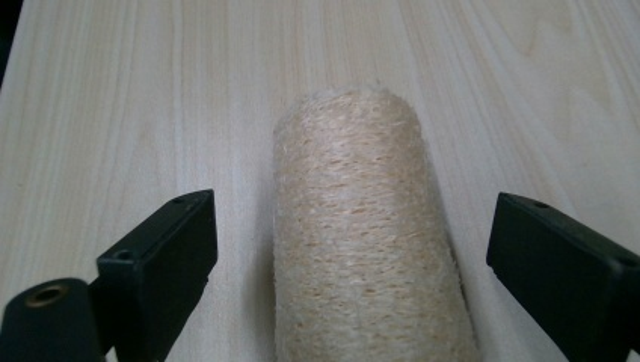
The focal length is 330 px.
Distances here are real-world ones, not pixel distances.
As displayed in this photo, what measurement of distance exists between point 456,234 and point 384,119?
0.058 metres

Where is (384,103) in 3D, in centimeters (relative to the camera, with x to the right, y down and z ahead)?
(1.7, -2.0, 8.5)

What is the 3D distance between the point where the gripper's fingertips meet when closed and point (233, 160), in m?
0.050

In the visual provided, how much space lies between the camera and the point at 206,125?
0.138m

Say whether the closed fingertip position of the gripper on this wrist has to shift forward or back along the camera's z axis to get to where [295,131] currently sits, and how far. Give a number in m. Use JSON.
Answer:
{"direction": "back", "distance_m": 0.025}

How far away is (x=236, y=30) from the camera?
154 millimetres

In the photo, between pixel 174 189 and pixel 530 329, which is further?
pixel 174 189

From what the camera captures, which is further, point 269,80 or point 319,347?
point 269,80

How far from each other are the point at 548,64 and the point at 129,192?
7.14 inches

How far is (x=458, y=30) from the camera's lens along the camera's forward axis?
0.147m

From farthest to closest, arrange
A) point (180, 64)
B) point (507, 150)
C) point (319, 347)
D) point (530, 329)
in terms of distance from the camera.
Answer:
point (180, 64) > point (507, 150) > point (530, 329) > point (319, 347)

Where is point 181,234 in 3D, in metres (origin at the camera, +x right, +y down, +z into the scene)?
(-0.030, 0.012, 0.070)

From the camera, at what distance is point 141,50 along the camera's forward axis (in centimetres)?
15.4

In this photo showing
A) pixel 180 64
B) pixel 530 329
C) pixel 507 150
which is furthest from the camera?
pixel 180 64

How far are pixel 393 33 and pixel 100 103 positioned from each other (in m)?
0.135

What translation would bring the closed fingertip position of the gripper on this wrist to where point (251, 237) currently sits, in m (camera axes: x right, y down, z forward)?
(-0.034, 0.014, 0.008)

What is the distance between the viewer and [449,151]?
0.127 meters

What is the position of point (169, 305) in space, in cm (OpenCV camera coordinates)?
(-3.1, 2.6, 6.7)

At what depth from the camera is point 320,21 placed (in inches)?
6.02

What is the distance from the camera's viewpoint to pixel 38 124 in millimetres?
143

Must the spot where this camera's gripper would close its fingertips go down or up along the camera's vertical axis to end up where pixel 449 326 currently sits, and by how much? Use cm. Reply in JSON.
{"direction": "down", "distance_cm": 2.4}

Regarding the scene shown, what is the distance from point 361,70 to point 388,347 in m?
0.113

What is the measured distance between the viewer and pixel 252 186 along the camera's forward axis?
127mm

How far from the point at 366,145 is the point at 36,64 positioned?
17.1cm

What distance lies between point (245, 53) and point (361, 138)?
0.095m

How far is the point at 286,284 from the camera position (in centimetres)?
7.6

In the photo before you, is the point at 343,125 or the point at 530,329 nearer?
the point at 343,125
